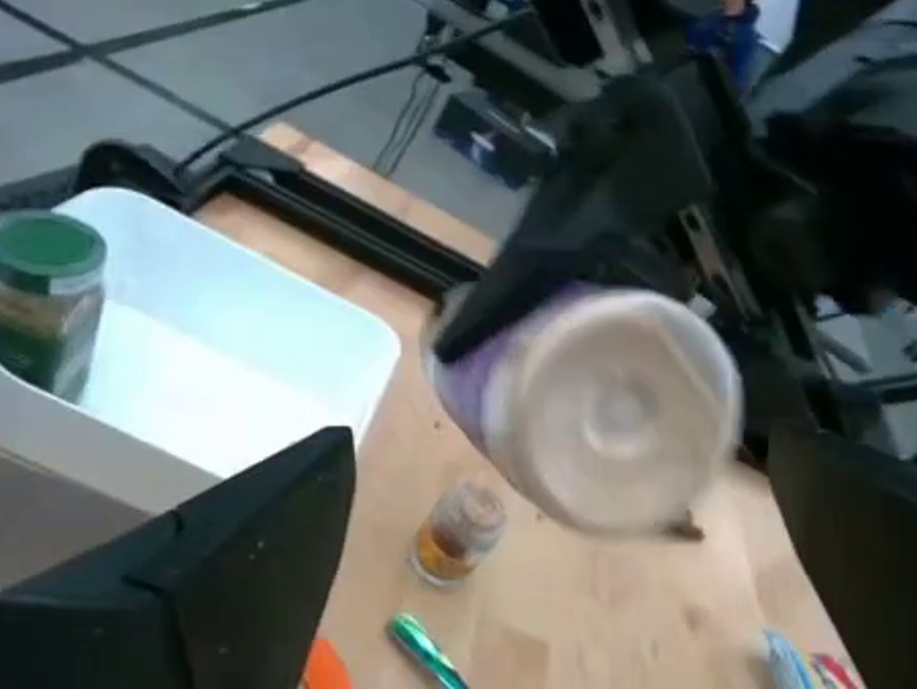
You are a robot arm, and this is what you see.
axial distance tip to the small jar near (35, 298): 165 millimeters
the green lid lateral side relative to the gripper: left
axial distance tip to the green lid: 174 millimeters
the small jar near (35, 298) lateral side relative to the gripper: left
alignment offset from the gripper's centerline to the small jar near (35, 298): 204 millimeters to the left, 26 millimeters down
